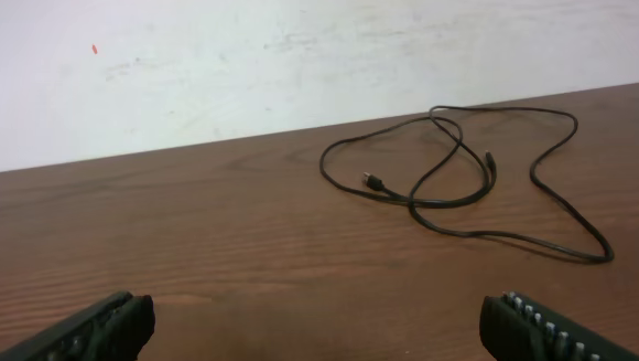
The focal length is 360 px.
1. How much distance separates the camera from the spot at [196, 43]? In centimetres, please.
53.3cm
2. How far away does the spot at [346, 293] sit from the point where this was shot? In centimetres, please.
30.8cm
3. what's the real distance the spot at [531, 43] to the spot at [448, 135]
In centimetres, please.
23.5cm
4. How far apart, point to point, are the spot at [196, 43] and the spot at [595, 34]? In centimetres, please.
66.8cm
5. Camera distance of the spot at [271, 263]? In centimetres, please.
34.7cm
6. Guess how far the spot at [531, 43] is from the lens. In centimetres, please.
60.7cm
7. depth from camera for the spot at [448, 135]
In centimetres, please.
55.4cm
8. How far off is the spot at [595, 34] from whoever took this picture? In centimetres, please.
61.7cm
